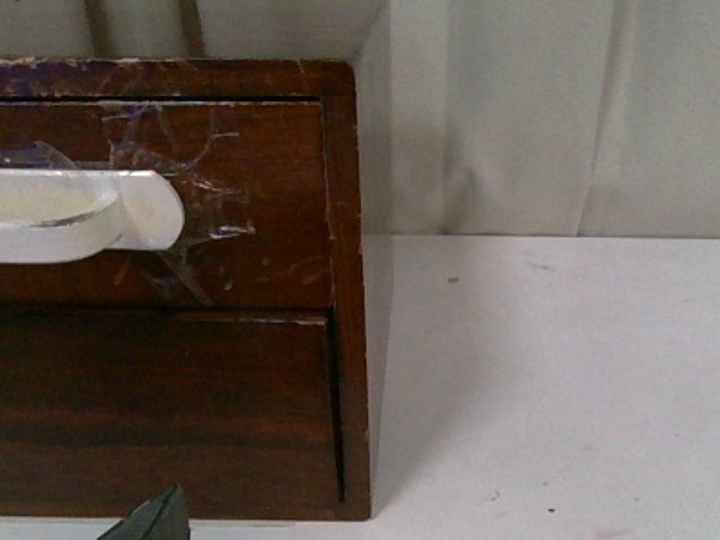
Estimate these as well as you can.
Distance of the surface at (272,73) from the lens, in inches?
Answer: 9.9 inches from the camera.
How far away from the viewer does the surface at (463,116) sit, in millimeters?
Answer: It's roughly 613 millimeters from the lens.
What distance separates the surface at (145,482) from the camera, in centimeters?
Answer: About 33.8 centimeters.
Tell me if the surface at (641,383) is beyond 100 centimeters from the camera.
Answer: No
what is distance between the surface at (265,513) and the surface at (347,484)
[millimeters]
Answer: 44 millimeters or so.
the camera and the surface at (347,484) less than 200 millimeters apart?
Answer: No
